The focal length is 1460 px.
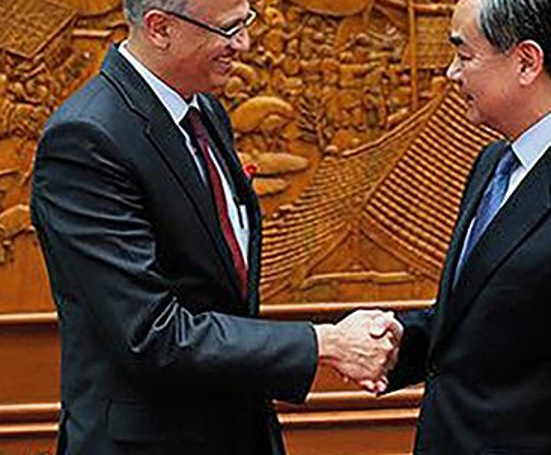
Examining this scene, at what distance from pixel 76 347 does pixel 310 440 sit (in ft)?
5.81

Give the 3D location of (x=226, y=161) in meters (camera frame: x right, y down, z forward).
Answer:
(-0.09, -0.12, 2.64)

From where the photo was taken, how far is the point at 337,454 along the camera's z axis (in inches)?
161

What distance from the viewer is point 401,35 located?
4.12 meters

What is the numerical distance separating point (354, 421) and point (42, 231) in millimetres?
1834

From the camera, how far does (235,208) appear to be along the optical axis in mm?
2596

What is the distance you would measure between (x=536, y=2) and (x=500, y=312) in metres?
0.47

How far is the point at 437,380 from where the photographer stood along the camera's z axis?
2340 mm

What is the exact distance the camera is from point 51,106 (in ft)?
13.3

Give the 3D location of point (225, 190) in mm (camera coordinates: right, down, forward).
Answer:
(-87, -64, 2548)

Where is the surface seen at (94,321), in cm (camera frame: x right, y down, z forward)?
(-29, 15, 236)

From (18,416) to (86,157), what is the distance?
1.86 m

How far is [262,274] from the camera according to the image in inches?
161

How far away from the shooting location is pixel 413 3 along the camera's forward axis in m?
4.09

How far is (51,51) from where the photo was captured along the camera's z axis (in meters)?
4.03

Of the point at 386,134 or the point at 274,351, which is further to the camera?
the point at 386,134

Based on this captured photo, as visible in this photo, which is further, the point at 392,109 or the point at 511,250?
the point at 392,109

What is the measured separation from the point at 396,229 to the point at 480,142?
1.14 ft

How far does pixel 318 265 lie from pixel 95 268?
1.86 meters

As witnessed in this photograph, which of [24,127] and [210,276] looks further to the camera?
[24,127]

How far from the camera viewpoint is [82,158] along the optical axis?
92.2 inches
